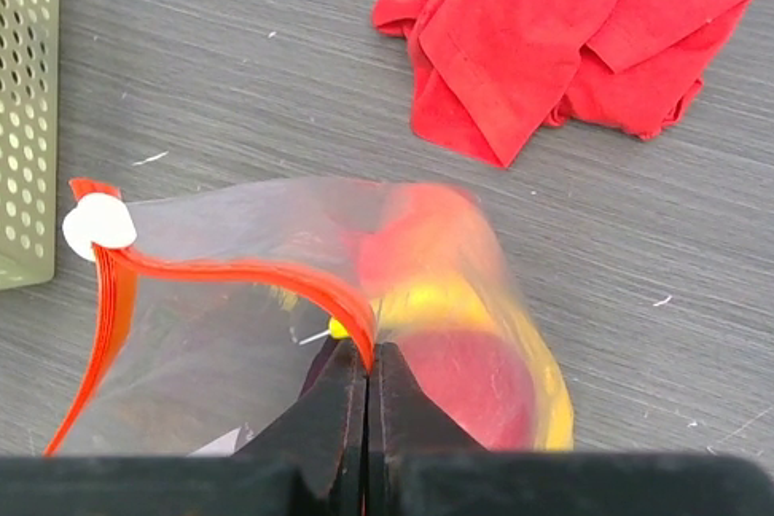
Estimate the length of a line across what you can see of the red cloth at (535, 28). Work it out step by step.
Physical size: about 21.2 cm
Opposite edges: (378, 28), (733, 28)
Size in the image = 733 - 378 = 355 px
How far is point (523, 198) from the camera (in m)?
0.397
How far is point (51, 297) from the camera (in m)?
0.401
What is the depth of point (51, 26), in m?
0.439
